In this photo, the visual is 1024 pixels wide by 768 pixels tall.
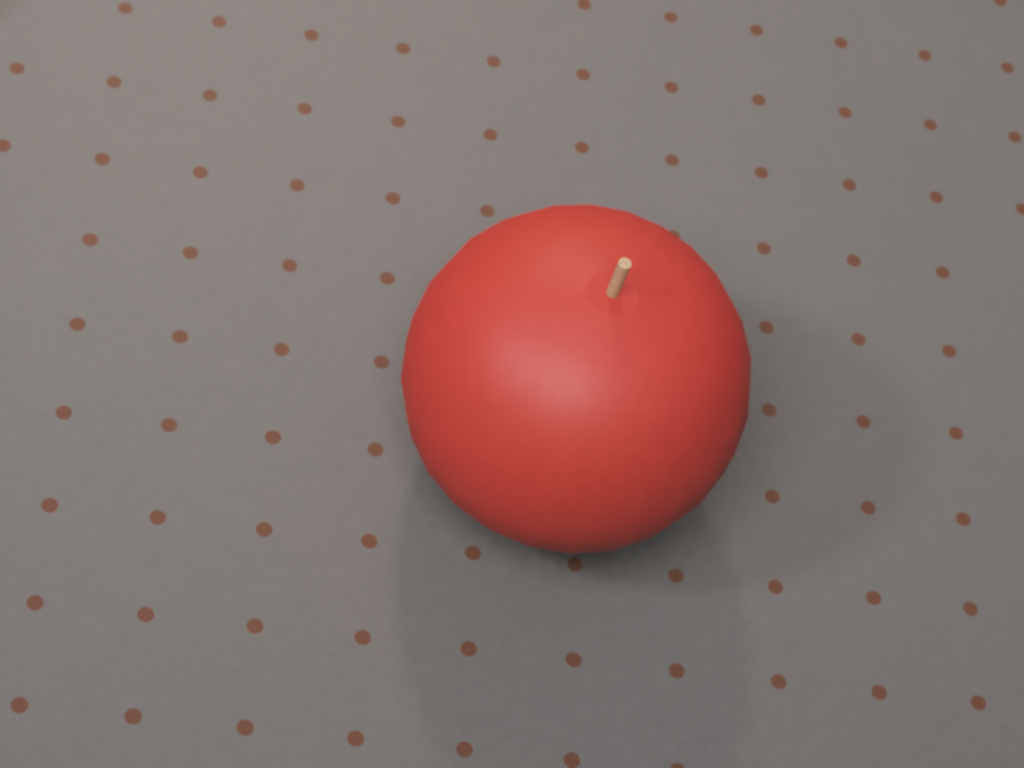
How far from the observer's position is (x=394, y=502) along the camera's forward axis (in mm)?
468

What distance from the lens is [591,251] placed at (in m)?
0.431

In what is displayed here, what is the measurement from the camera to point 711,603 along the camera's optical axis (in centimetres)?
47.0

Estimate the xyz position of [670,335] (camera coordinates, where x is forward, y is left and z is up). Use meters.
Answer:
(0.426, -0.030, 0.009)

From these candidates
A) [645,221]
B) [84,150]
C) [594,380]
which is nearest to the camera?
[594,380]

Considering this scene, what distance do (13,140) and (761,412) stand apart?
0.174m

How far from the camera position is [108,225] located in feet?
1.604

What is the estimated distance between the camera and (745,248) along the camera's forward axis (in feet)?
1.701

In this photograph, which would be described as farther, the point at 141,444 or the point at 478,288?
the point at 141,444

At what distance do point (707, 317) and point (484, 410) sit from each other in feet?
0.154

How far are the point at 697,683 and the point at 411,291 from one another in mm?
107

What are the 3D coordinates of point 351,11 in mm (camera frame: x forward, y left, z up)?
(532, 38, 87)

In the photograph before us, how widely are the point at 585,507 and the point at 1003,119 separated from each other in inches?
7.32

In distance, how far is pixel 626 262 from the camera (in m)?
0.418

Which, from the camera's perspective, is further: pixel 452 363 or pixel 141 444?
pixel 141 444

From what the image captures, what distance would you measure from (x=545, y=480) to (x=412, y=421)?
34 millimetres

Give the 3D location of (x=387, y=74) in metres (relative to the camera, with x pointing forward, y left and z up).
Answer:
(0.524, 0.029, 0.072)

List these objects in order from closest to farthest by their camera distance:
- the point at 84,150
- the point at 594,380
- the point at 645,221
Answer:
the point at 594,380 → the point at 645,221 → the point at 84,150

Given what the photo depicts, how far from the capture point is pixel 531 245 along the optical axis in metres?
0.433

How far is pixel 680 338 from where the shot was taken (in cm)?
42.7

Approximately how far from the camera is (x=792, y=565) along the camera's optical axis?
0.478 m
